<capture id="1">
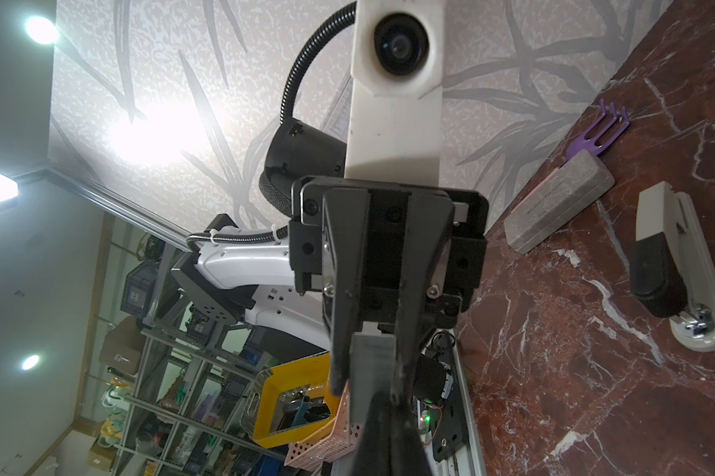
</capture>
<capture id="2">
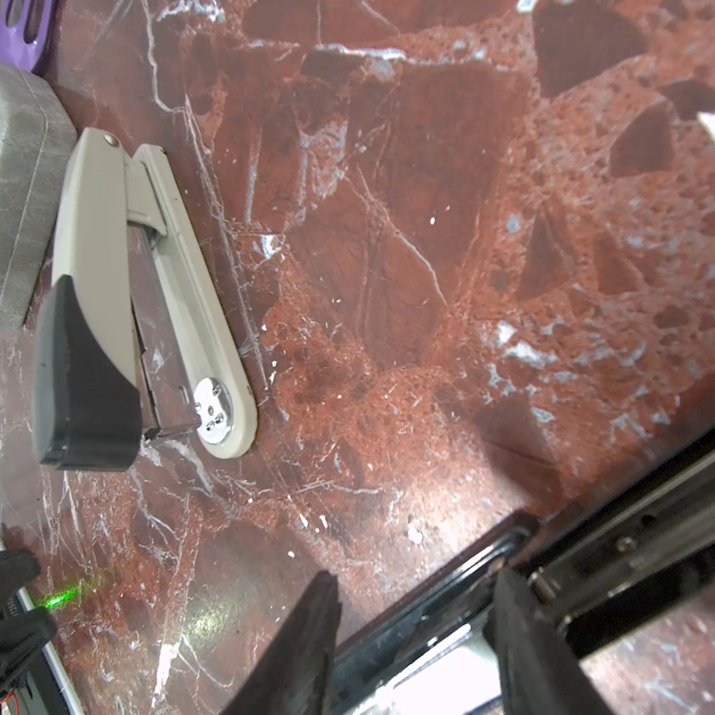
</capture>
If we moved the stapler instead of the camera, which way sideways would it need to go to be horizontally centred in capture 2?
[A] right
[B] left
[A] right
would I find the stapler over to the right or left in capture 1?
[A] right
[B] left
[A] right
